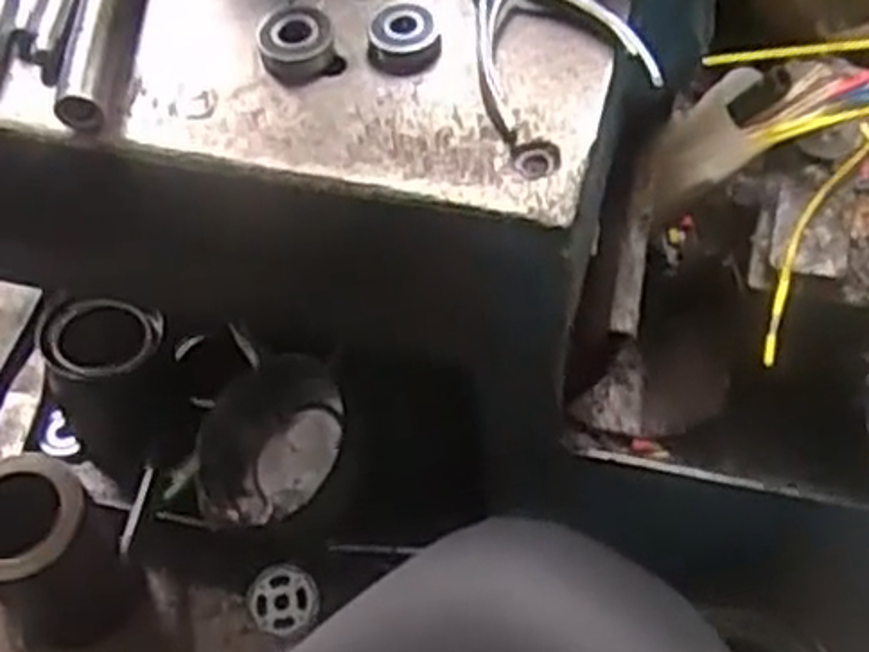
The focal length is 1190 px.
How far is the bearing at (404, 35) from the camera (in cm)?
51.3
